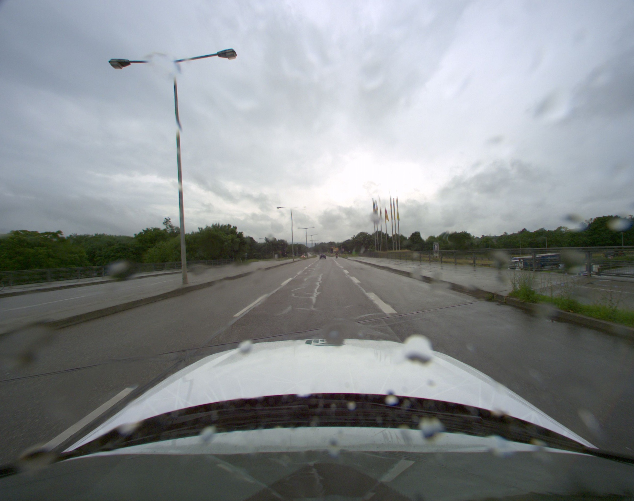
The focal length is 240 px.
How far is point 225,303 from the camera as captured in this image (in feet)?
23.4

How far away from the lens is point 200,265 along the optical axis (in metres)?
41.6

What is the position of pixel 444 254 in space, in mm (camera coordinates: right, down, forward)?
(9818, 457, 19011)

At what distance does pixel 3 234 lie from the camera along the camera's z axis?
49157mm

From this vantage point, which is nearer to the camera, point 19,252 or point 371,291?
point 371,291

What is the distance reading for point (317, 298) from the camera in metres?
7.48

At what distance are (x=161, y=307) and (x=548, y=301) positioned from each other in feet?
32.2

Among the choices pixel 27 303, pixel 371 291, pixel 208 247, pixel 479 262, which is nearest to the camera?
pixel 371 291

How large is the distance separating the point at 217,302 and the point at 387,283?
6.75 metres

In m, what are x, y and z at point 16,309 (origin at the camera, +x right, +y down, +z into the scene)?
(-9.99, 1.94, 7.78)

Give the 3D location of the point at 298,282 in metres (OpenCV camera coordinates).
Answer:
(-1.15, 1.64, 11.64)

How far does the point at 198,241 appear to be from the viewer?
1811 inches

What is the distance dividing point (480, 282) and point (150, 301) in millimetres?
11336

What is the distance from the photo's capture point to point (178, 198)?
34.9 ft

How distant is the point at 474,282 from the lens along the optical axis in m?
8.57

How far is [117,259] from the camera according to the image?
69950 millimetres

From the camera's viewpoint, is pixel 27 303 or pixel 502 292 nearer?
pixel 502 292

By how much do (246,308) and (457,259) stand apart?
1604 centimetres

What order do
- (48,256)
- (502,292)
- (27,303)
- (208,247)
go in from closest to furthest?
1. (502,292)
2. (27,303)
3. (208,247)
4. (48,256)

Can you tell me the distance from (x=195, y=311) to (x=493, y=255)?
14793mm

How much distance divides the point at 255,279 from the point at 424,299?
30.5ft

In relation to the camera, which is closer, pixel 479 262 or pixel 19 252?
pixel 479 262

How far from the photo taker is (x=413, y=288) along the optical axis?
29.4 feet
